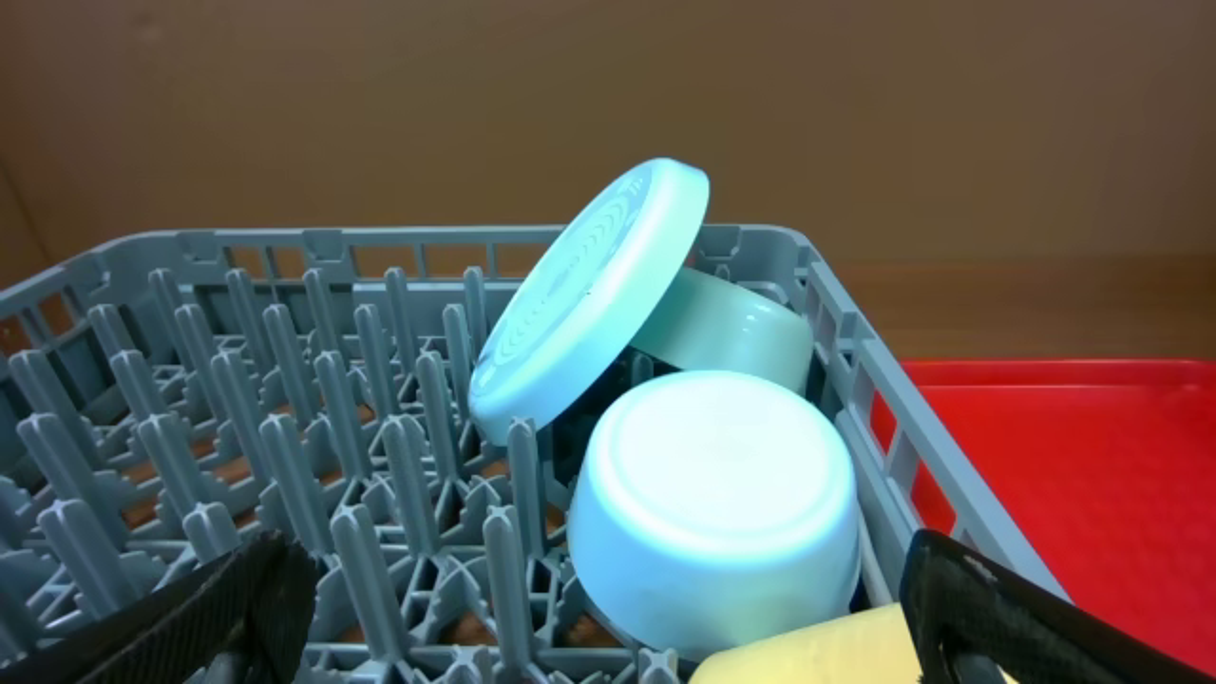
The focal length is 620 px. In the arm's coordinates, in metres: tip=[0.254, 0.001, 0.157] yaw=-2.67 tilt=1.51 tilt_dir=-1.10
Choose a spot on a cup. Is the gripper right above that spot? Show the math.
Cup: pixel (836, 646)
Going straight down, the gripper lands: below the picture
Offset right in the picture ≈ 0.062 m
Offset up in the picture ≈ 0.037 m
Picture right, in the arm's axes = (cos(yaw), sin(yaw)) = (cos(-2.67), sin(-2.67)) = (-0.891, -0.454)
Picture up, in the arm's axes = (-sin(yaw), cos(yaw)) = (0.454, -0.891)
Move = offset right · picture right + offset up · picture up = 0.062 · (-0.891, -0.454) + 0.037 · (0.454, -0.891) = (-0.038, -0.061) m
Goal = tip + move = (0.254, 0.001) + (-0.038, -0.061) = (0.216, -0.060) m
Length of the move = √((-0.038)² + (-0.061)²) = 0.072 m
Lined up (within 0.02 m)? 0.072 ≥ 0.02, so no
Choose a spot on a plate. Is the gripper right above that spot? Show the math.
Plate: pixel (588, 287)
Going straight down, the gripper lands: below the picture
Offset right in the picture ≈ -0.009 m
Offset up in the picture ≈ 0.179 m
Picture right, in the arm's axes = (cos(yaw), sin(yaw)) = (cos(-2.67), sin(-2.67)) = (-0.891, -0.454)
Picture up, in the arm's axes = (-sin(yaw), cos(yaw)) = (0.454, -0.891)
Move = offset right · picture right + offset up · picture up = -0.009 · (-0.891, -0.454) + 0.179 · (0.454, -0.891) = (0.089, -0.155) m
Goal = tip + move = (0.254, 0.001) + (0.089, -0.155) = (0.343, -0.154) m
Length of the move = √(0.089² + (-0.155)²) = 0.179 m
Lined up (within 0.02 m)? 0.179 ≥ 0.02, so no
